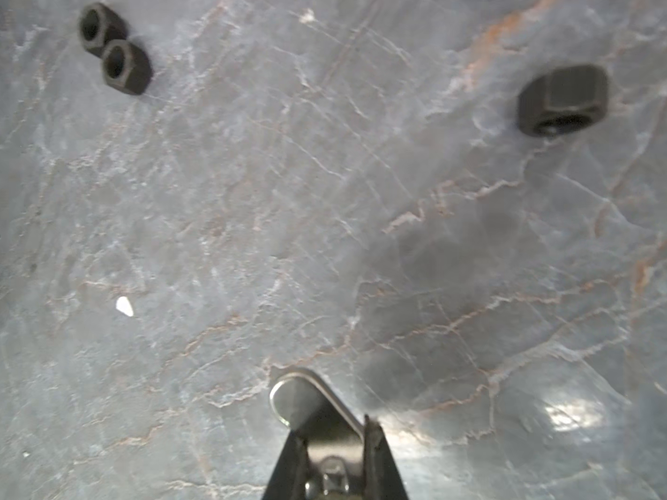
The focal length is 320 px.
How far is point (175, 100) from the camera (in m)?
0.16
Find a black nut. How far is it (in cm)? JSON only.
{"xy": [563, 102], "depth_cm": 8.8}
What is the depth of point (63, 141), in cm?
18.8
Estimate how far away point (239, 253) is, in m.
0.15
